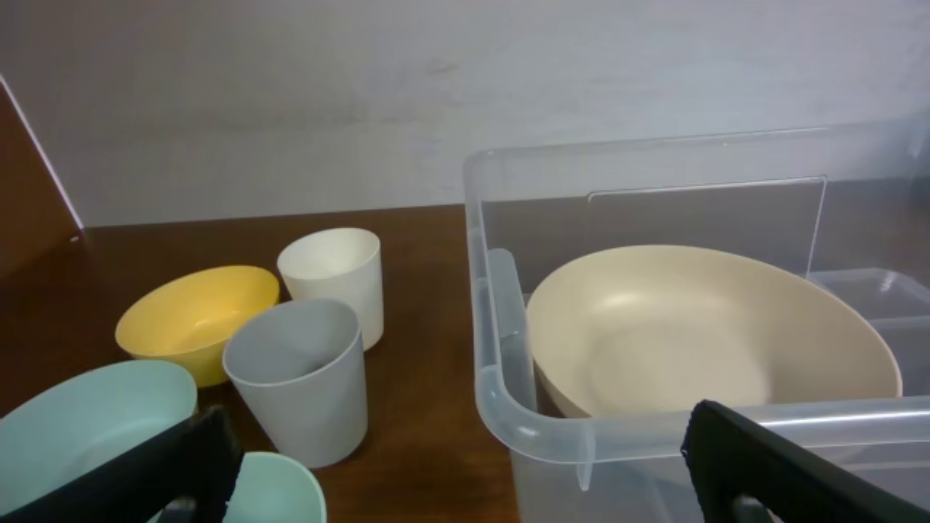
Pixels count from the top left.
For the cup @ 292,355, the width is 68 mm.
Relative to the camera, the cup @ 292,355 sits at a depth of 299 mm.
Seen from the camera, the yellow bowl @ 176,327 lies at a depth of 397 mm.
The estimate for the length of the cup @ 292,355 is 99 mm.
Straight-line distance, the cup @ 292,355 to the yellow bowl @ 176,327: 168 mm.
